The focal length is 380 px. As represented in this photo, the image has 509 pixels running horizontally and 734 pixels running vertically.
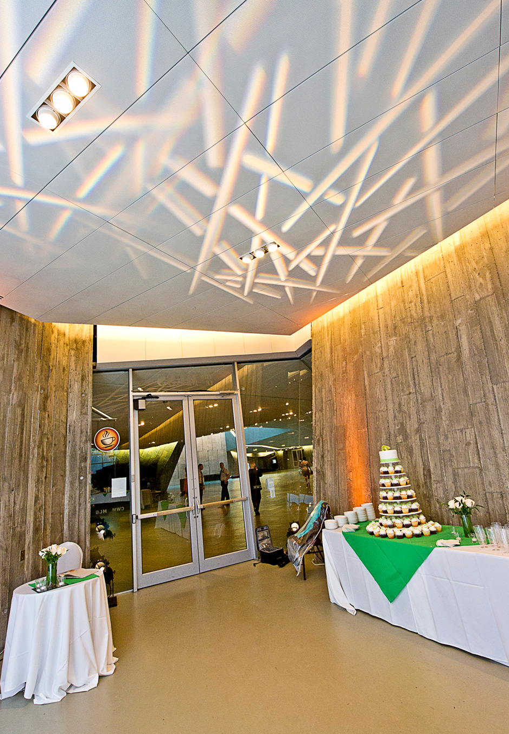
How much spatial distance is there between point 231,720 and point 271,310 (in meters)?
4.04

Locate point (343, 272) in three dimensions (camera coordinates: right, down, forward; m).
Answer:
(1.00, -1.05, 4.28)

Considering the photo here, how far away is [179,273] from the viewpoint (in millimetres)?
3796

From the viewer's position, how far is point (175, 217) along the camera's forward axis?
298 cm

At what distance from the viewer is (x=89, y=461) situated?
5.19 m

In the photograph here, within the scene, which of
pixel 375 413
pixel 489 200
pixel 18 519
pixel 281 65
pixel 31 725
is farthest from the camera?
pixel 375 413

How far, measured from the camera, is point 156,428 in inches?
238

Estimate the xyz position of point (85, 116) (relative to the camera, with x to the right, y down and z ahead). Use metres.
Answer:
(-0.91, -1.35, 2.08)

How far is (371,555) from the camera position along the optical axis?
3653 millimetres

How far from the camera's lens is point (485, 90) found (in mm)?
2263

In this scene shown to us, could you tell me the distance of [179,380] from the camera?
252 inches

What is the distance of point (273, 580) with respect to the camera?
505cm

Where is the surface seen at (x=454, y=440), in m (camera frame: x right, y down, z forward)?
(2.03, 0.75, 3.87)

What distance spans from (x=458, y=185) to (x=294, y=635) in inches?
163

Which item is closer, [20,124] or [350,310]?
[20,124]

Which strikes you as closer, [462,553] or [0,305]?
[462,553]

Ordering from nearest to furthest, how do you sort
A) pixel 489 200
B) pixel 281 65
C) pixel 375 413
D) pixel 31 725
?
pixel 281 65, pixel 31 725, pixel 489 200, pixel 375 413

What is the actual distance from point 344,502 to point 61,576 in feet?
11.4

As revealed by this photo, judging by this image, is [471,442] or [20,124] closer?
[20,124]

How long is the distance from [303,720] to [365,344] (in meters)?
3.88

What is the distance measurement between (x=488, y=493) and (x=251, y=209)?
10.9 ft

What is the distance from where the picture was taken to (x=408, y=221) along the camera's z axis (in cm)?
346

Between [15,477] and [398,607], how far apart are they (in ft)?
13.1
